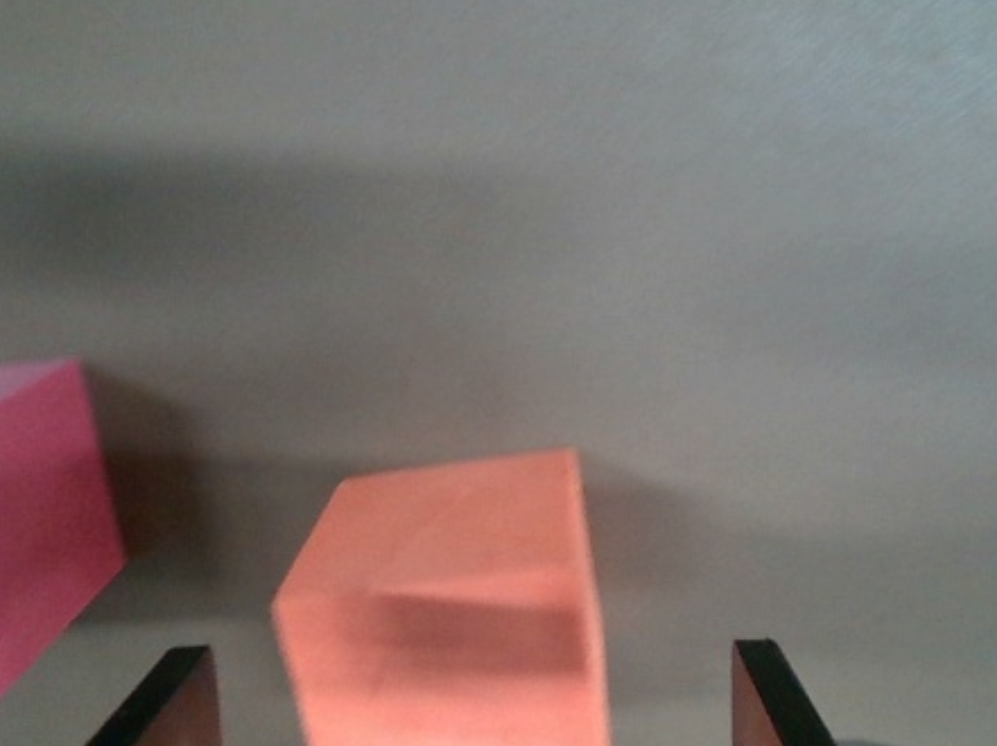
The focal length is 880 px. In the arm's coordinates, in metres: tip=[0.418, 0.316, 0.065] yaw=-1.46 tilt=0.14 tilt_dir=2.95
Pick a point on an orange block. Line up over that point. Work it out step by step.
Orange block: at (451, 658)
Spot straight below the gripper: (479, 638)
Offset right in the picture ≈ -0.006 m
Offset up in the picture ≈ -0.004 m
Picture right, in the arm's axes = (cos(yaw), sin(yaw)) = (cos(-1.46), sin(-1.46)) = (0.111, -0.994)
Picture up, in the arm's axes = (-sin(yaw), cos(yaw)) = (0.994, 0.111)
Move = offset right × picture right + offset up × picture up = -0.006 × (0.111, -0.994) + (-0.004) × (0.994, 0.111) = (-0.005, 0.006) m
Goal = tip + move = (0.418, 0.316) + (-0.005, 0.006) = (0.413, 0.322) m
Length of the move = √((-0.005)² + 0.006²) = 0.008 m
Lined up before moving (within 0.02 m)? 0.008 < 0.02, so yes
